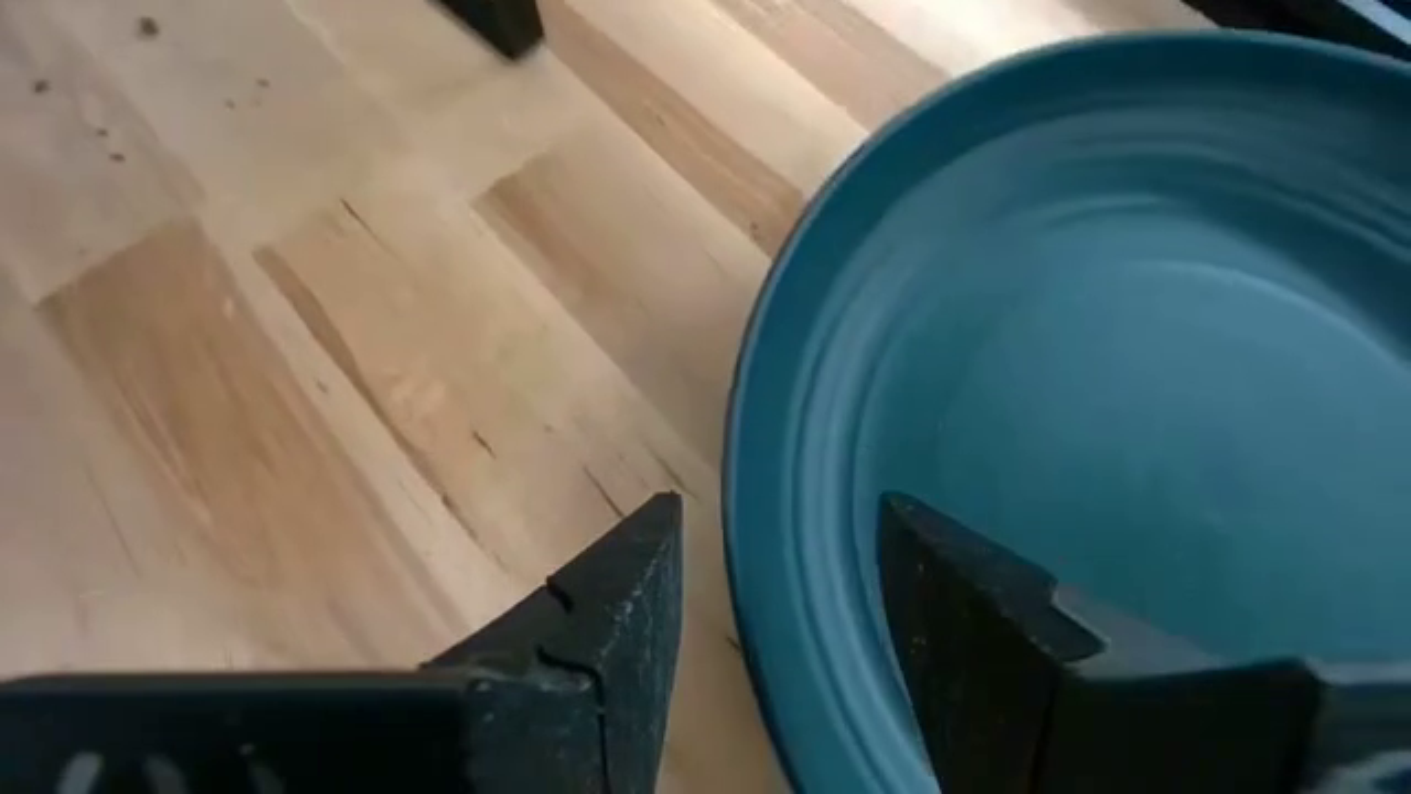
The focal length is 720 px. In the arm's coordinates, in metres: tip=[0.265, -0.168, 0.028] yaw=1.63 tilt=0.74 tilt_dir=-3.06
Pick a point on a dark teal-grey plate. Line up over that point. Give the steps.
Dark teal-grey plate: pixel (1081, 334)
Spot straight below the gripper: (780, 541)
Offset right in the picture ≈ 0.067 m
Offset up in the picture ≈ 0.046 m
Picture right, in the arm's axes = (cos(yaw), sin(yaw)) = (cos(1.63), sin(1.63)) = (-0.059, 0.998)
Picture up, in the arm's axes = (-sin(yaw), cos(yaw)) = (-0.998, -0.059)
Move = offset right × picture right + offset up × picture up = 0.067 × (-0.059, 0.998) + 0.046 × (-0.998, -0.059) = (-0.050, 0.064) m
New position = tip + move = (0.265, -0.168) + (-0.050, 0.064) = (0.215, -0.104) m
Length of the move = √((-0.050)² + 0.064²) = 0.081 m
Already lined up (within 0.02 m)? 0.081 ≥ 0.02, so no
